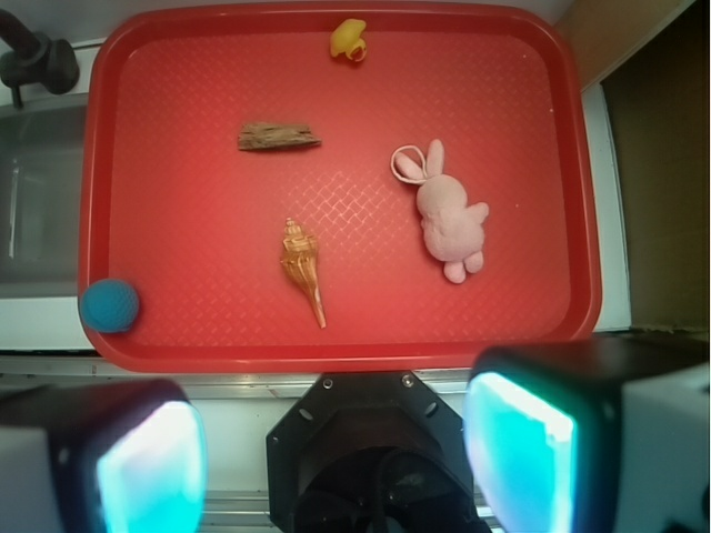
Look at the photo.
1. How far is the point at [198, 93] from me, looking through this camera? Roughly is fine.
Approximately 27 centimetres.
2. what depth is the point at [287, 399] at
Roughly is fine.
The camera is 26 centimetres from the point at [287, 399].
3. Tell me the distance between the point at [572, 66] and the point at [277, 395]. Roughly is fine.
My estimate is 34 centimetres.
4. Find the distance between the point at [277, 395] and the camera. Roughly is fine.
The point at [277, 395] sits about 26 centimetres away.
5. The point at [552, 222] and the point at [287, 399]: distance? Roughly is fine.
It's about 24 centimetres.
